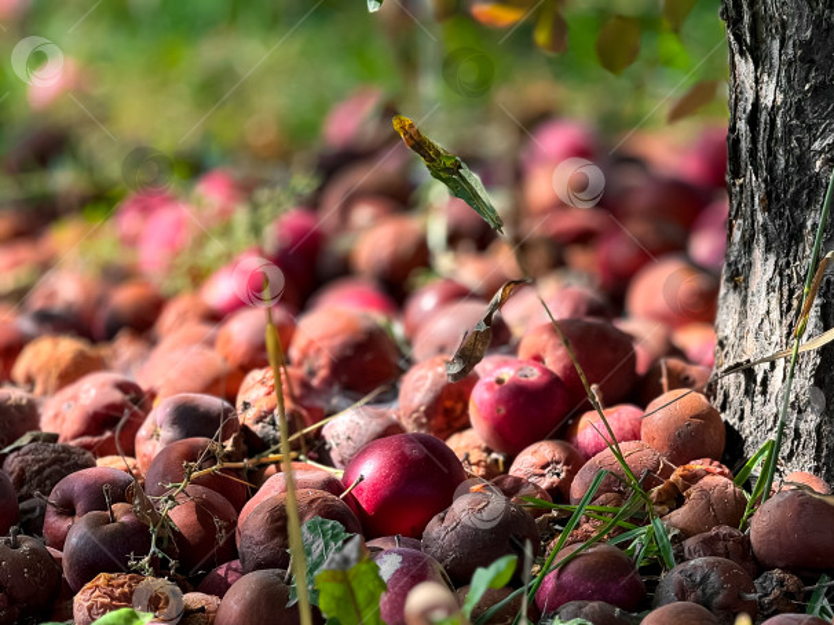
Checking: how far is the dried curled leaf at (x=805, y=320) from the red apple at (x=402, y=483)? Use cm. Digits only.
22.1
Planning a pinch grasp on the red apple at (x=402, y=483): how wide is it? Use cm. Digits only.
5.6
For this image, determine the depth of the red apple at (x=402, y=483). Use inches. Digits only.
34.8
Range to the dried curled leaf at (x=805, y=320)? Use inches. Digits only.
33.1
